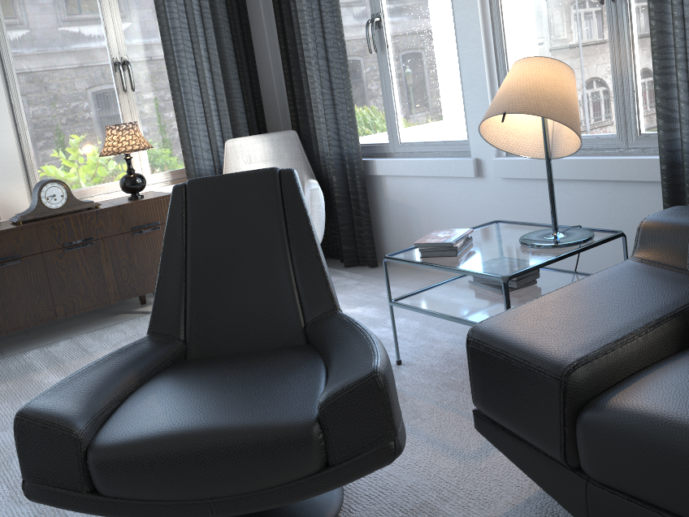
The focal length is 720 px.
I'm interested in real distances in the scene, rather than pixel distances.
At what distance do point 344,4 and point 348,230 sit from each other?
4.16 ft

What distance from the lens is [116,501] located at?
61.3 inches

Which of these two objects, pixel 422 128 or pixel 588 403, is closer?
pixel 588 403

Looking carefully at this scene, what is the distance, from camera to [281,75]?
456 centimetres

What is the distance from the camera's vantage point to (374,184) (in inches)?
159

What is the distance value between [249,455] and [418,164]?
93.3 inches

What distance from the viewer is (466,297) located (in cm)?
252

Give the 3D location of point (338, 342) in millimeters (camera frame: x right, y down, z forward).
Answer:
(-15, 204, 1774)

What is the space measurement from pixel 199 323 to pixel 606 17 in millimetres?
1873

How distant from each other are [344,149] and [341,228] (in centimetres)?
45

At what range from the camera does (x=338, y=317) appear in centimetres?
192

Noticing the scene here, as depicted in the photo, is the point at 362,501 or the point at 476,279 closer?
the point at 362,501

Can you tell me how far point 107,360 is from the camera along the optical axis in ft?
6.09

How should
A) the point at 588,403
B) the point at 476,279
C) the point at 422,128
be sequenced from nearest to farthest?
the point at 588,403, the point at 476,279, the point at 422,128

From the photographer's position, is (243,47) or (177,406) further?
(243,47)

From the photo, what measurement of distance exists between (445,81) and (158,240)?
65.7 inches

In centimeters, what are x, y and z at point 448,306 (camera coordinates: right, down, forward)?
(35, 16, 245)

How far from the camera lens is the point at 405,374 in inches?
101

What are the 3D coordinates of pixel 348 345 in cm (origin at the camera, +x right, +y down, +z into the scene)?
(1, 20, 172)

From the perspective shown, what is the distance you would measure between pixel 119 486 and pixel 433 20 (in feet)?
8.61

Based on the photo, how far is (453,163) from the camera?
3411 millimetres

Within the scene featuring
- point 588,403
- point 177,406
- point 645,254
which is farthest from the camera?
point 645,254

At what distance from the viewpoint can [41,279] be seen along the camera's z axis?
135 inches
